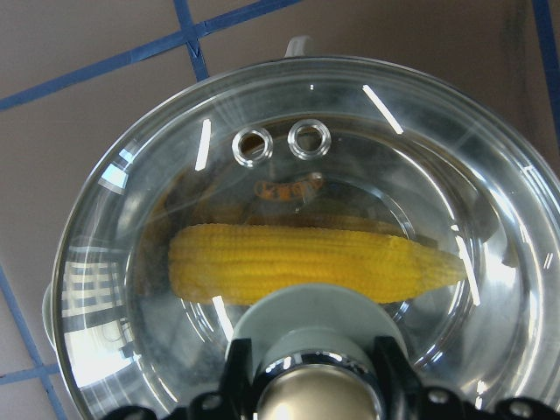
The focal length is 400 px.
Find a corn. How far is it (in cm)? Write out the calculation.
Position in the image: (240, 262)
Opposite edges: (169, 262), (463, 271)
Span in the image = sqrt((463 - 169)^2 + (271 - 262)^2) = 294 px
Real span: about 17.1 cm
Depth = focal length * real span / span in the image = 400 * 17.1 / 294 = 23.3 cm
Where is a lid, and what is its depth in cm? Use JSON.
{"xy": [329, 143], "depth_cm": 21.2}
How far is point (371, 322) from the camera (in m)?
0.153
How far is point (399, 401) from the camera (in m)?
0.125
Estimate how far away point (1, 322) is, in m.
0.382
